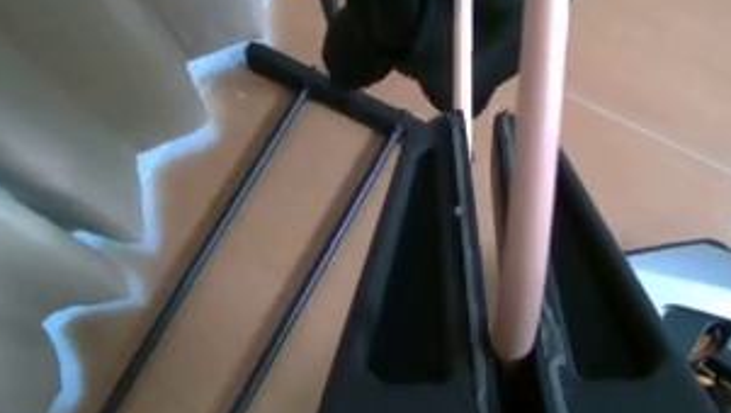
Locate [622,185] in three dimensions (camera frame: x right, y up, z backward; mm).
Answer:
(399, 32, -1196)

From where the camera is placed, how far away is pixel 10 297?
1.045m

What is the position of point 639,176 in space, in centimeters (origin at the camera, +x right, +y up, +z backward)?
(42.7, 4.7, -119.9)

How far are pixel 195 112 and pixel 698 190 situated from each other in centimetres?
77.8

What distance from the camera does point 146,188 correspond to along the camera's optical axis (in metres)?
1.269

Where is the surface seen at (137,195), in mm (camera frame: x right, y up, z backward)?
(-336, 17, -1198)

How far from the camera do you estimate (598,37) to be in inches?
50.38

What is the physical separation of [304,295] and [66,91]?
44.0 centimetres

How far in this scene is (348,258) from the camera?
3.928 feet

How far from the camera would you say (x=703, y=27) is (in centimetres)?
126.4

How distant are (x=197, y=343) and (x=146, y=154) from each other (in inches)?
12.35

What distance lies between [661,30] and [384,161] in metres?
0.513

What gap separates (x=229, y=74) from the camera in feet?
4.313

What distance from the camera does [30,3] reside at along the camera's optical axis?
2.677 ft

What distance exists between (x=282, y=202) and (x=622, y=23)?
0.634 m

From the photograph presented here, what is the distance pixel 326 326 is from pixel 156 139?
0.374m

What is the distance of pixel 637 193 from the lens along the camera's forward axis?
3.902 ft

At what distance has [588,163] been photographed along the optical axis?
3.975 feet
